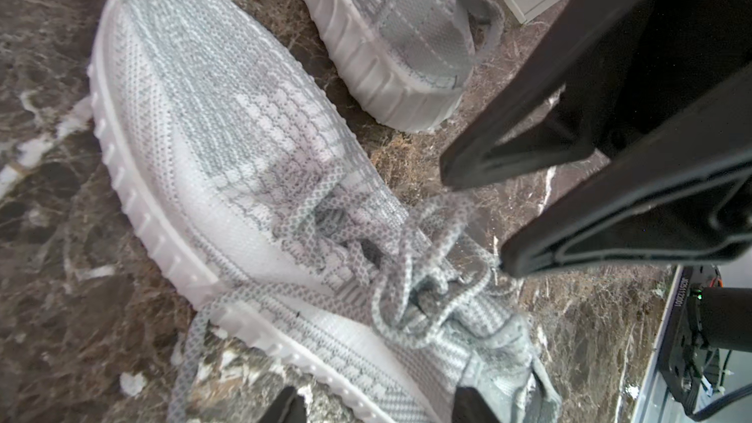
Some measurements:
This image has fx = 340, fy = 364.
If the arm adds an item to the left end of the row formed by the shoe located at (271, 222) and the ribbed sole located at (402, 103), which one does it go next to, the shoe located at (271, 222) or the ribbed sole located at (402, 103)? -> the shoe
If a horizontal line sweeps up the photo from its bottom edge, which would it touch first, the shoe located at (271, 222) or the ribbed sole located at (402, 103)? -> the shoe
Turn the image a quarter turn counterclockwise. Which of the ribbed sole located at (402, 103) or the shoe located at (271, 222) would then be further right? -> the shoe
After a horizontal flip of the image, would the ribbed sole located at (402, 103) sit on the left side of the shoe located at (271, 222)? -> yes
